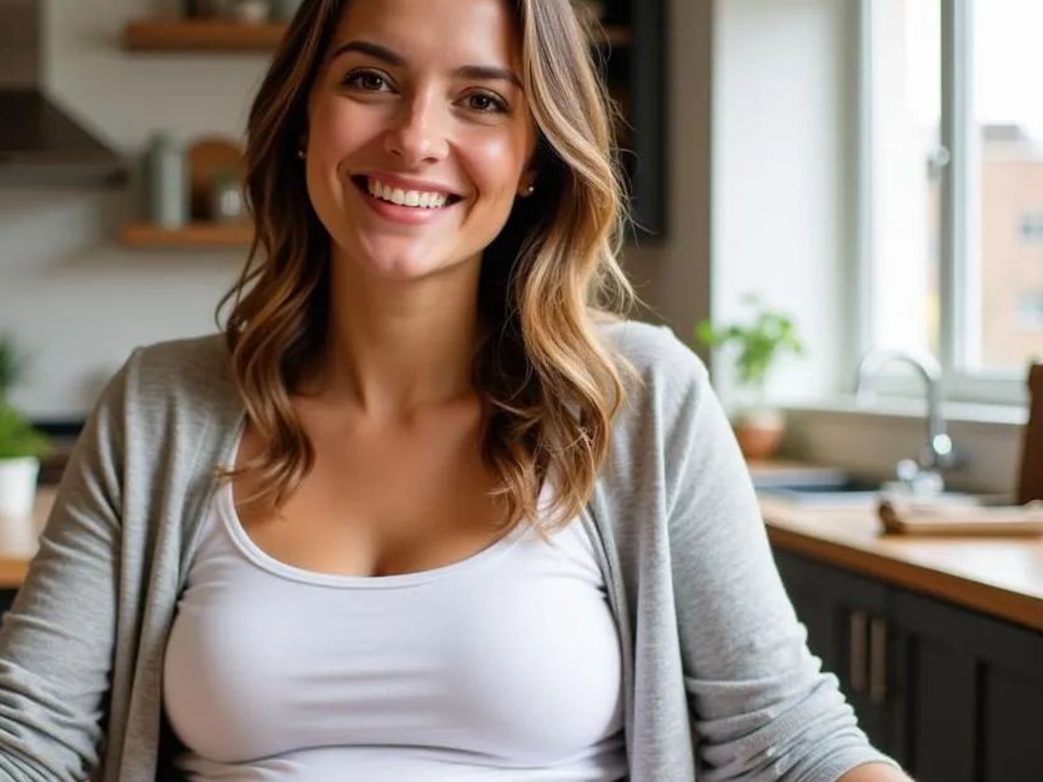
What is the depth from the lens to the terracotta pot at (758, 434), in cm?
434.4
